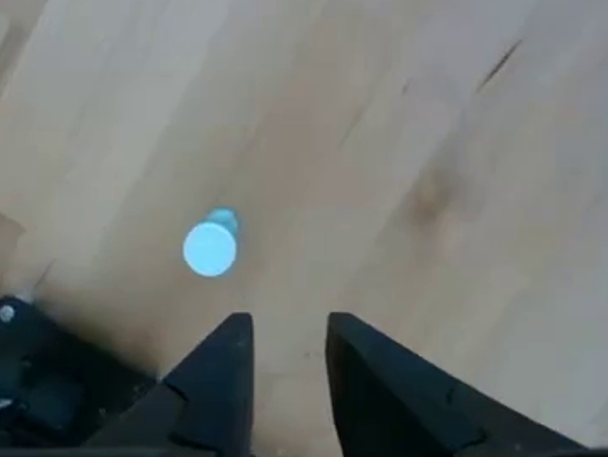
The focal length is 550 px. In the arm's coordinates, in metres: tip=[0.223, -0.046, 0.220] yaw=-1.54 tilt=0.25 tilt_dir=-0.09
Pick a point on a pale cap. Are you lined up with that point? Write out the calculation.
Pale cap: at (213, 249)
Where the gripper would land: (239, 240)
Offset right in the image ≈ -0.015 m
Offset up in the image ≈ 0.000 m
Image right, in the arm's axes = (cos(yaw), sin(yaw)) = (cos(-1.54), sin(-1.54)) = (0.031, -1.000)
Image up, in the arm's axes = (-sin(yaw), cos(yaw)) = (1.000, 0.031)
Move = offset right × image right + offset up × image up = -0.015 × (0.031, -1.000) + 0.000 × (1.000, 0.031) = (0.000, 0.015) m
Goal = tip + move = (0.223, -0.046) + (0.000, 0.015) = (0.223, -0.031) m
Distance to move = √(0.000² + 0.015²) = 0.015 m
Lined up (within 0.02 m)? 0.015 < 0.02, so yes
